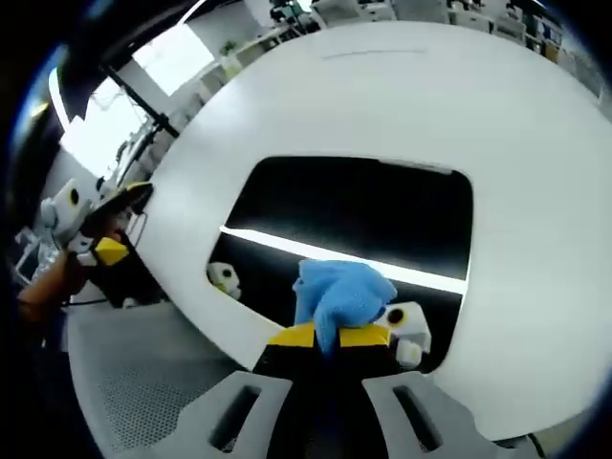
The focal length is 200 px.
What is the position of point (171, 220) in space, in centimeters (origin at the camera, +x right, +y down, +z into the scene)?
(-25.2, -2.3, 28.5)

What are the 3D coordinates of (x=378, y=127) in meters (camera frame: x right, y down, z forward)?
(0.067, -0.116, 0.192)

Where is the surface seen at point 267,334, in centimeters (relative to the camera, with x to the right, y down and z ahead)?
(-4.0, 8.1, 14.5)

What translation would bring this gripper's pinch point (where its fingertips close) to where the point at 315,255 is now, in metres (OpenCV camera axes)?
(-0.013, -0.038, 0.026)

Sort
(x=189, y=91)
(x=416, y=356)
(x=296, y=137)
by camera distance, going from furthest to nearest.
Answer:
(x=189, y=91) > (x=296, y=137) > (x=416, y=356)

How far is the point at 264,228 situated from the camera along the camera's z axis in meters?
0.185

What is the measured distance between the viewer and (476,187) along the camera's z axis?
0.127 m

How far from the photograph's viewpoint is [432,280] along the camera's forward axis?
0.115m

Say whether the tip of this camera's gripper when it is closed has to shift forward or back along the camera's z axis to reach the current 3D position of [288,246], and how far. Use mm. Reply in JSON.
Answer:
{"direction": "forward", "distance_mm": 39}

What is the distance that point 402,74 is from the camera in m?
0.227

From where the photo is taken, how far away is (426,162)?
15.3cm

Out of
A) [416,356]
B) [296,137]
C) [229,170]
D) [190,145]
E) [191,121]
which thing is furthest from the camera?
[191,121]

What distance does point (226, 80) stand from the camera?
321.6cm

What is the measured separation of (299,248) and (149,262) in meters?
0.313

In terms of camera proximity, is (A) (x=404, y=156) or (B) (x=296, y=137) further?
(B) (x=296, y=137)

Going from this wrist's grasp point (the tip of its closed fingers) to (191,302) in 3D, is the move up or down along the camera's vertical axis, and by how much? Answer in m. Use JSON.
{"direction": "down", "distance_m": 0.024}

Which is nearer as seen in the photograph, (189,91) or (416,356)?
(416,356)

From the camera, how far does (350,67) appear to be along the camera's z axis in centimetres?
28.8

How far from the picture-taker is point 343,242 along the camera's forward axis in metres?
0.150

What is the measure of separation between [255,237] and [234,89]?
0.623 m

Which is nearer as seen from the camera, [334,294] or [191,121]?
[334,294]

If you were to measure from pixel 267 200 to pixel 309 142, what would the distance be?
0.280 ft

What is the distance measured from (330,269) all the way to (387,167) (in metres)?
0.105

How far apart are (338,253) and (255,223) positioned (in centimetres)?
9.2

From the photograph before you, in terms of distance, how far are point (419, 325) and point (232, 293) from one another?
0.155 m

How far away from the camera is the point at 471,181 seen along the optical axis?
130mm

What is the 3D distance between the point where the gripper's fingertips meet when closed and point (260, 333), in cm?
6.6
